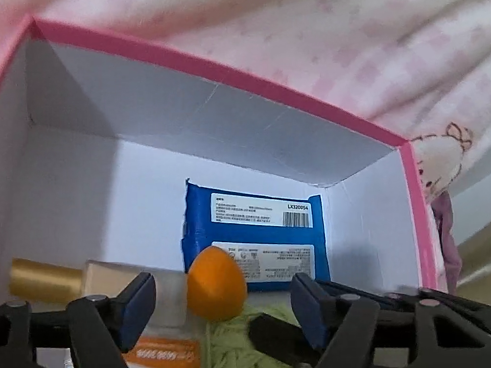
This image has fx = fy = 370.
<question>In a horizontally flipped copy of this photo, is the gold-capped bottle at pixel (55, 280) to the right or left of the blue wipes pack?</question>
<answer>Right</answer>
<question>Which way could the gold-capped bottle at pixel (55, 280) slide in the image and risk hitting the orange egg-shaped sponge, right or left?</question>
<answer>Right</answer>
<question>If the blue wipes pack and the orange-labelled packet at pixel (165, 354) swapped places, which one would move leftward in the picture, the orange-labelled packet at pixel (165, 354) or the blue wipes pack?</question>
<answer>The blue wipes pack</answer>
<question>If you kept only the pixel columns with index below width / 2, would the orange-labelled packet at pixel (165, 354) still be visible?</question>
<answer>Yes</answer>
